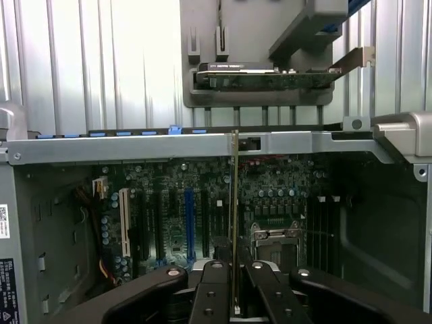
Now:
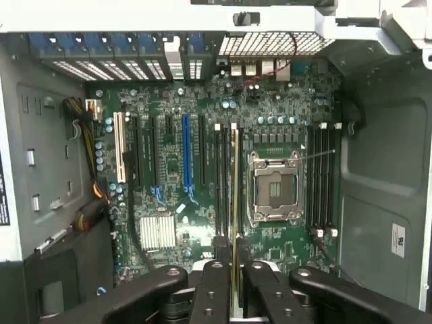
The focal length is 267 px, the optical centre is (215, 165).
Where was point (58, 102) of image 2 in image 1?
[67, 193]
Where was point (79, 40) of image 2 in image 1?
hidden
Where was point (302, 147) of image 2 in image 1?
[302, 217]
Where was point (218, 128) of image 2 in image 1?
[220, 204]
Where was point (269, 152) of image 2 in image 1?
[270, 223]
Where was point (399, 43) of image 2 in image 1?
[392, 154]
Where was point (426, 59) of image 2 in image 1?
[418, 172]
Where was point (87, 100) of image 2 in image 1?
[94, 181]
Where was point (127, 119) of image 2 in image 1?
[132, 196]
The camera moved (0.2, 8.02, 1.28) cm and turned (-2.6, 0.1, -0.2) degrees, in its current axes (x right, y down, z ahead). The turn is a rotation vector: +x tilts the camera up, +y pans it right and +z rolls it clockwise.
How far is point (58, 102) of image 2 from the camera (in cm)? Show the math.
In image 1: (67, 193)
Lens distortion: small
Without the rotation = (67, 193) rotated by (2.6, -0.1, 0.2) degrees = (67, 180)
Disparity in y = 180 - 102 = 78 px
Pixels from centre = 180 - 165 = 15 px
Depth = (focal length * move down - pixels from centre * move ahead) / disparity = (267 * 8.02 - 15 * 1.28) / 78 = (2141.34 - 19.2) / 78 = 2122.14 / 78 = 27.2 cm
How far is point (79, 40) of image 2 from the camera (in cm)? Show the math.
In image 1: hidden, so can't triangulate
Depth by eye ~ 21.8 cm
